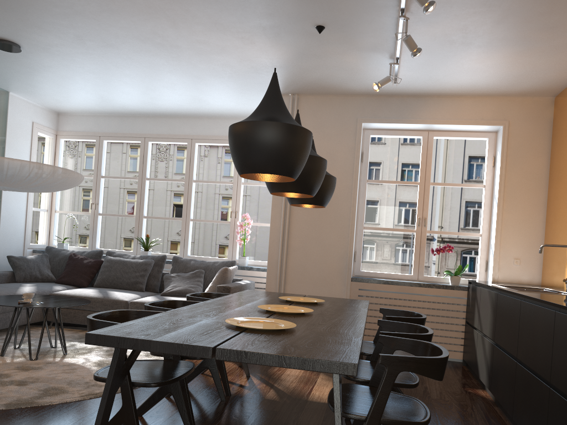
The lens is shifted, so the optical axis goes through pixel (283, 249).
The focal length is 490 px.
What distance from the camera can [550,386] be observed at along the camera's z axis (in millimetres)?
2619

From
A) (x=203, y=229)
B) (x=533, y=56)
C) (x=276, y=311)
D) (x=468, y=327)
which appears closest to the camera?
(x=276, y=311)

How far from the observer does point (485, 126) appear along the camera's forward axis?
5.09 metres

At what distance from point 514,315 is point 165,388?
232cm

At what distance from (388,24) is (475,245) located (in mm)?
49754

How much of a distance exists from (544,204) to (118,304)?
4.51m

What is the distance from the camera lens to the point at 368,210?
55898 mm

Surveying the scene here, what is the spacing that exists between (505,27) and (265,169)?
97.3 inches

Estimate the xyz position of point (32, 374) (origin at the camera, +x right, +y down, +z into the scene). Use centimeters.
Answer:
(-186, 93, 362)

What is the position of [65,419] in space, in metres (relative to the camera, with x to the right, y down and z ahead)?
(-1.26, 0.98, 2.82)

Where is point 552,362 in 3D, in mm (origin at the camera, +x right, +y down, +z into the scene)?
(1407, 591, 2562)

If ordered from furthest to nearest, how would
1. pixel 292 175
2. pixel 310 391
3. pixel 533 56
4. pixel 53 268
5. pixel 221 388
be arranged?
pixel 53 268, pixel 533 56, pixel 310 391, pixel 221 388, pixel 292 175

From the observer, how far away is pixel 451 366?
4962 millimetres

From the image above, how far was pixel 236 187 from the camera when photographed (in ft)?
21.5

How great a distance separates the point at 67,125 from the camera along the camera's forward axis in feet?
23.1

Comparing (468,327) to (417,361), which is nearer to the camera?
(417,361)

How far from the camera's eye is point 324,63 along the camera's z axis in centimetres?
447

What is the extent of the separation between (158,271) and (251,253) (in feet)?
181

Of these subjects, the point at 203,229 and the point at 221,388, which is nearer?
the point at 221,388

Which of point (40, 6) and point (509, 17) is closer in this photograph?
point (509, 17)

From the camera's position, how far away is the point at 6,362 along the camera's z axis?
3893 mm

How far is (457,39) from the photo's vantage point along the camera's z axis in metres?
3.79

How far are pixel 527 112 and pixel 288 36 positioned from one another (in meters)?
2.68
